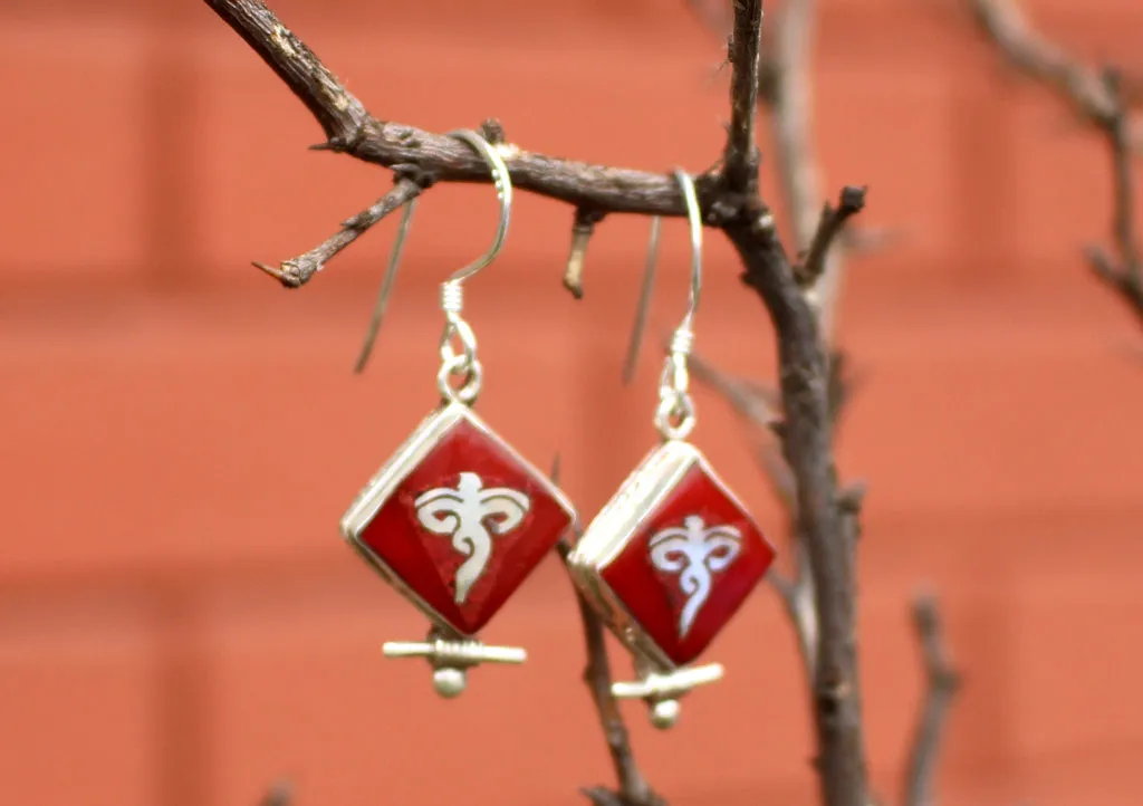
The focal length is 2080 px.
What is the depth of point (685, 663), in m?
0.165
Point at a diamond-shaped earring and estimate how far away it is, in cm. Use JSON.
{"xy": [460, 501], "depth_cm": 15.9}
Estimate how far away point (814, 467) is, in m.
0.163
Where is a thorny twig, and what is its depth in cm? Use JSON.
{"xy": [341, 237], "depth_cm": 13.3}
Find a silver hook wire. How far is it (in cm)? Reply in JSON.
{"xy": [455, 287], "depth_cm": 15.9}
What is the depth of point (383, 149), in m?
0.139
